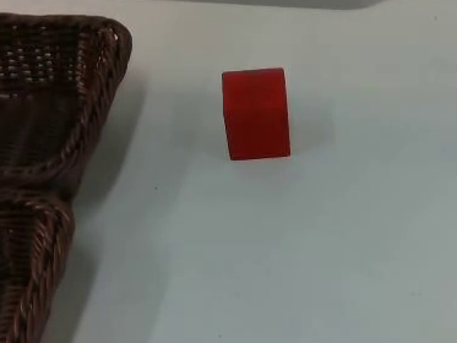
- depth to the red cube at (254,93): 56.0 centimetres
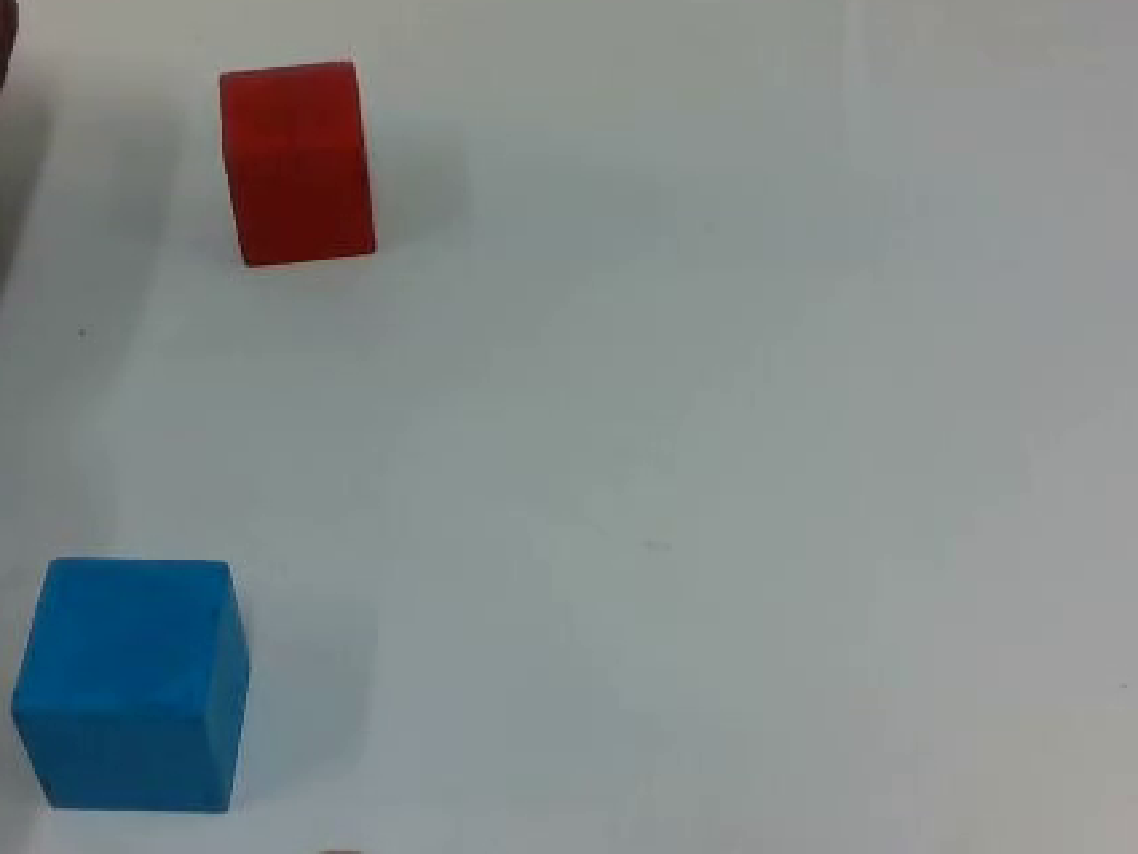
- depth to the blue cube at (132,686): 40.9 centimetres
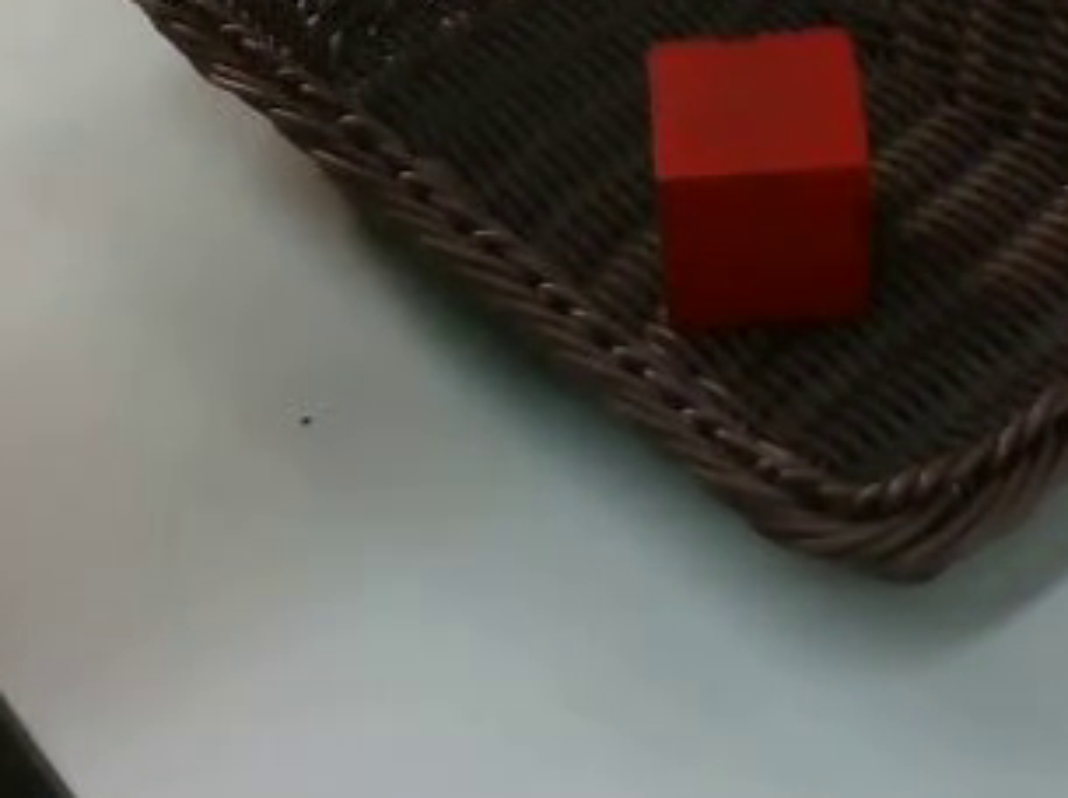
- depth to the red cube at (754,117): 49.1 centimetres
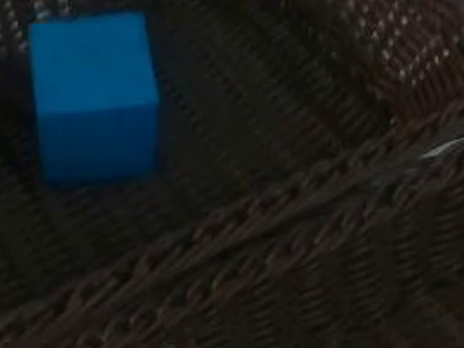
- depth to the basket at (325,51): 53.7 centimetres
